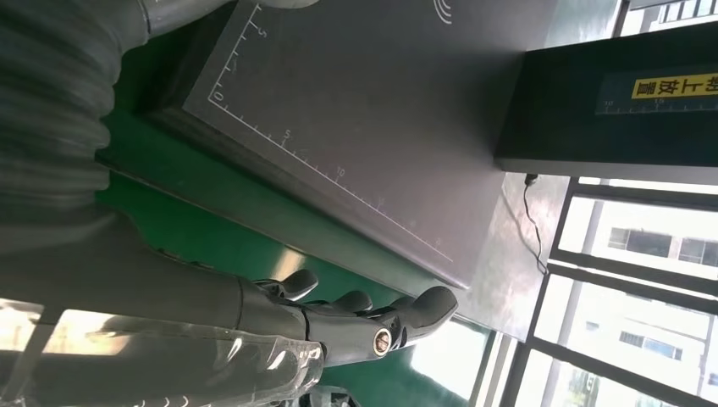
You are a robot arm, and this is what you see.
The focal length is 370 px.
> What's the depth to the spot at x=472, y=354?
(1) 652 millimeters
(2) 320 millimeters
(1) 652 millimeters
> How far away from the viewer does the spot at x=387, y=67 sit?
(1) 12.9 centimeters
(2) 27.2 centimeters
(2) 27.2 centimeters
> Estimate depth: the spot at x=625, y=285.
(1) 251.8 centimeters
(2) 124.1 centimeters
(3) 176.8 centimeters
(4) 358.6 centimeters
(1) 251.8 centimeters
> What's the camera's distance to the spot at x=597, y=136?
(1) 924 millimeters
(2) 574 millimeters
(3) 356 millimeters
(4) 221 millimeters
(3) 356 millimeters
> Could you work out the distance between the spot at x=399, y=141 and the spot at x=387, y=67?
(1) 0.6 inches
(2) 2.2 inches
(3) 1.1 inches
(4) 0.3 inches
(2) 2.2 inches
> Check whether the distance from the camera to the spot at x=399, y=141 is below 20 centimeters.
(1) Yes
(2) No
(2) No
